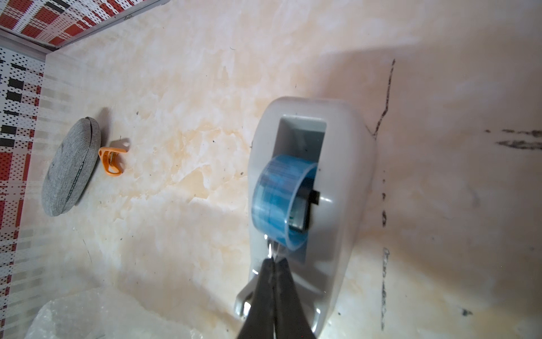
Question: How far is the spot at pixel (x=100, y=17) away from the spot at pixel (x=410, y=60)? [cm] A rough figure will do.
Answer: The distance is about 51cm.

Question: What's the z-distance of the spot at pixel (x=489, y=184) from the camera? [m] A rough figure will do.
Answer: The camera is 0.09m from the spot at pixel (x=489, y=184).

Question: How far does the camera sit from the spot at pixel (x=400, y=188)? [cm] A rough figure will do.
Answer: Roughly 11cm.

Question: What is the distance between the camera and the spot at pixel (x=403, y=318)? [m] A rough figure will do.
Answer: I'd estimate 0.10m.

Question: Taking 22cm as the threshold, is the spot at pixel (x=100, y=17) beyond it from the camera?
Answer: yes

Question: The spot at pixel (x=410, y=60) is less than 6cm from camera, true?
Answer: no

